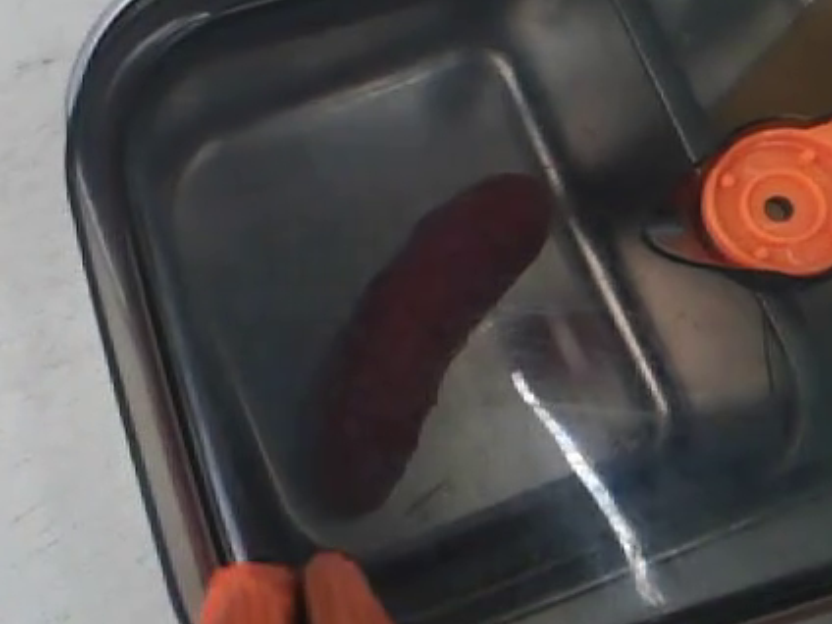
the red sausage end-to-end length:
9.3 centimeters
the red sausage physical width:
2.7 centimeters
